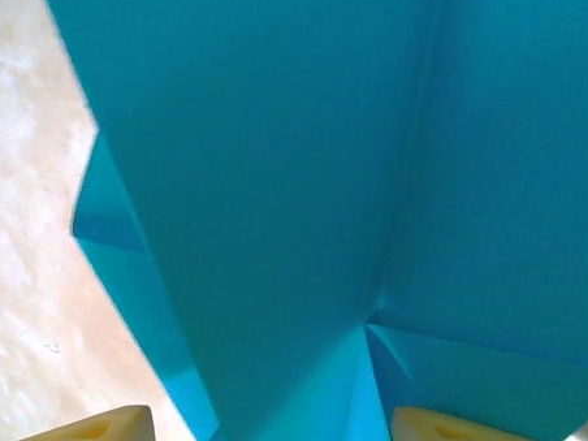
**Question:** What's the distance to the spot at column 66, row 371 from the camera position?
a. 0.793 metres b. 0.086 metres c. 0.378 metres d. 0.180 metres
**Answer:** d

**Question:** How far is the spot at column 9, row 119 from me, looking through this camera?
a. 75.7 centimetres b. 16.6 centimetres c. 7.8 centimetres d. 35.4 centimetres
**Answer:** b

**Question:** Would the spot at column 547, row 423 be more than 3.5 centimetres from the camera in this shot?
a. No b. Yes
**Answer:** b

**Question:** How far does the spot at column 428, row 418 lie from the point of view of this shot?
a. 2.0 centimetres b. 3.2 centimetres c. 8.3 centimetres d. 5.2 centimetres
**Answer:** c

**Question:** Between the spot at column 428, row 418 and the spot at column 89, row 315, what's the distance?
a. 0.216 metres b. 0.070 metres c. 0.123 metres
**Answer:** c

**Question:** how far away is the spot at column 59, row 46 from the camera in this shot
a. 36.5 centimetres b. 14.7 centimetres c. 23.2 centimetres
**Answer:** b

